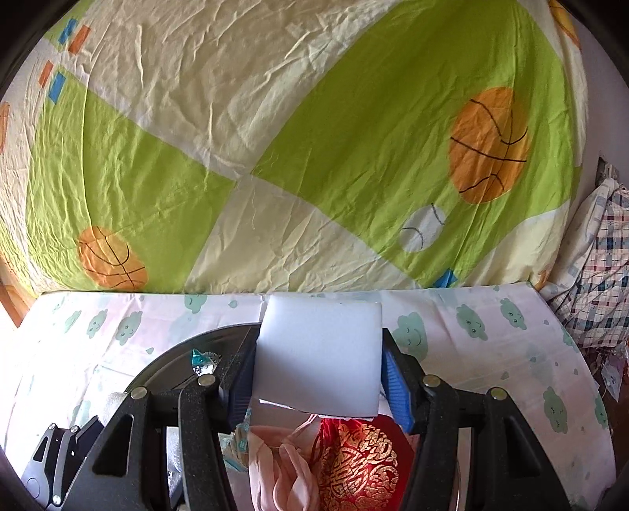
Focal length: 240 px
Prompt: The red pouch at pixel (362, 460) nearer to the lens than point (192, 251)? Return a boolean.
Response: true

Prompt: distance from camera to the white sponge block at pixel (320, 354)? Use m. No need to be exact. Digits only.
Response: 0.10

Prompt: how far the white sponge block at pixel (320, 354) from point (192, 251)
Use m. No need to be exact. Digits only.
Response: 0.26

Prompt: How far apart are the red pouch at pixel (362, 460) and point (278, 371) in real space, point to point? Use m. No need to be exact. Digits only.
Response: 0.08

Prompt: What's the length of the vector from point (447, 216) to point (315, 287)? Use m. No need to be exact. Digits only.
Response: 0.21

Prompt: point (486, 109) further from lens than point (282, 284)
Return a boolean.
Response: false

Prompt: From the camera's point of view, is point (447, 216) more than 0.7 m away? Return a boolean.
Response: false

